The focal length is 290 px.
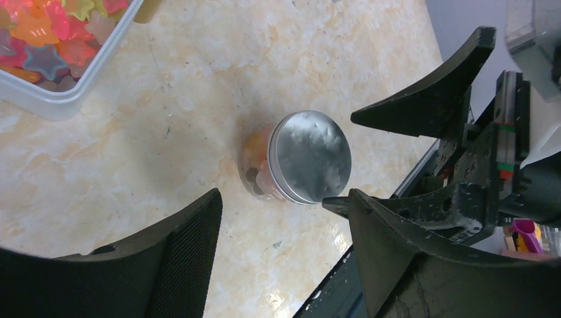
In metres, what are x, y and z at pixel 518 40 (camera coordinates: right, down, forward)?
(0.089, -0.045, 0.107)

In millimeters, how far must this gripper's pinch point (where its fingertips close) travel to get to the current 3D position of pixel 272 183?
92

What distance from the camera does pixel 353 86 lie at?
0.404m

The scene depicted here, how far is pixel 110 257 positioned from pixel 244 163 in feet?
0.702

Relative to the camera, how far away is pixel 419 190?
47.7 centimetres

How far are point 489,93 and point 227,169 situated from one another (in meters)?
0.641

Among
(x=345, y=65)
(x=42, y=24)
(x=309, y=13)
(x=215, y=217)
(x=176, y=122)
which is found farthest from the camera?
(x=345, y=65)

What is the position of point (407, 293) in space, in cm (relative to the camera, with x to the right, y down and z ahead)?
(3.4, 3.7, 7.8)

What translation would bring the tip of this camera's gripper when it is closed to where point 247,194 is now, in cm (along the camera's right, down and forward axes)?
(-3.8, 1.6, 13.5)

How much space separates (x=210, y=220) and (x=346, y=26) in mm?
374

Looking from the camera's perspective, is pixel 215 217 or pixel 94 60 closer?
pixel 215 217

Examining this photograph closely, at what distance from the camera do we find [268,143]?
0.785 ft

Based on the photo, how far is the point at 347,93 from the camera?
0.394 metres

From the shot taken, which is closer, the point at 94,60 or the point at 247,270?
the point at 94,60

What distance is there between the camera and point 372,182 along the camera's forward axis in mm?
417

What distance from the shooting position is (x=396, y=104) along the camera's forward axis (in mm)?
231

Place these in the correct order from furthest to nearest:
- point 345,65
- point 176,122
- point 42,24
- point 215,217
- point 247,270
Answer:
point 345,65 → point 247,270 → point 176,122 → point 42,24 → point 215,217

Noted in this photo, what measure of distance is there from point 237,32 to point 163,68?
9.0 centimetres

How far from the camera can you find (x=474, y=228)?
0.415 ft

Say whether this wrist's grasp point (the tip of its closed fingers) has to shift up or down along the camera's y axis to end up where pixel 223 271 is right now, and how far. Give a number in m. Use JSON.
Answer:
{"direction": "down", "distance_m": 0.085}

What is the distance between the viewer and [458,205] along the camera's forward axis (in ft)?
0.420

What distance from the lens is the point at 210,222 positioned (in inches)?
4.79

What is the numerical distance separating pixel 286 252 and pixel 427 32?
1.719 ft

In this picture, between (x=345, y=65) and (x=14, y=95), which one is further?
(x=345, y=65)

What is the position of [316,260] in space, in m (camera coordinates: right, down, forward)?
(0.037, 0.118, 0.336)

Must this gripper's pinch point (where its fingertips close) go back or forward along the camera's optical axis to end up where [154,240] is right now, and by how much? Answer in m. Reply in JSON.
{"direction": "back", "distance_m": 0.069}

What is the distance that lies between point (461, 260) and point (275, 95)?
275 mm
